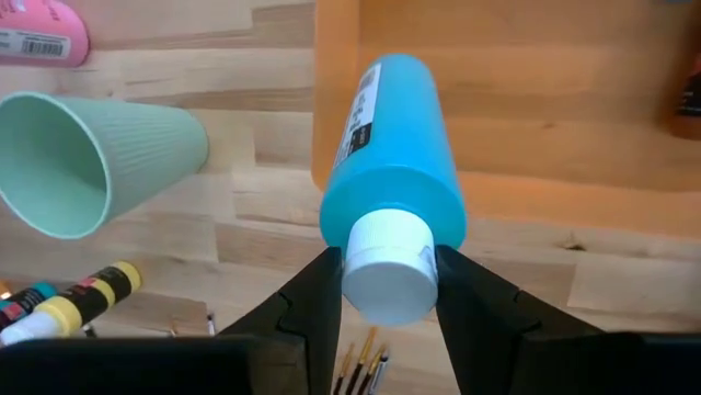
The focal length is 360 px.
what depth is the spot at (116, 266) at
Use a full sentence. The depth of the spot at (116, 266) is 13.3 inches.
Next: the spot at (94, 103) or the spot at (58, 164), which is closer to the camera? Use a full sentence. The nearer to the camera, of the spot at (94, 103) and the spot at (58, 164), is the spot at (94, 103).
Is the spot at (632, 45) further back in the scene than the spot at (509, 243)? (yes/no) no
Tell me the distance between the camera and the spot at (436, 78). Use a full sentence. The depth of the spot at (436, 78) is 9.3 inches.
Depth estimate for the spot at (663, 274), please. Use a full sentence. The picture puts the spot at (663, 274) at a depth of 9.6 inches.
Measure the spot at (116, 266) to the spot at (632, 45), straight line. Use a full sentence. distance from the spot at (116, 266) to the spot at (632, 45) is roughly 17.4 inches
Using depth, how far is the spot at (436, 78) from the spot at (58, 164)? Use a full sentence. The segment joining the spot at (436, 78) and the spot at (58, 164) has a length of 10.0 inches.
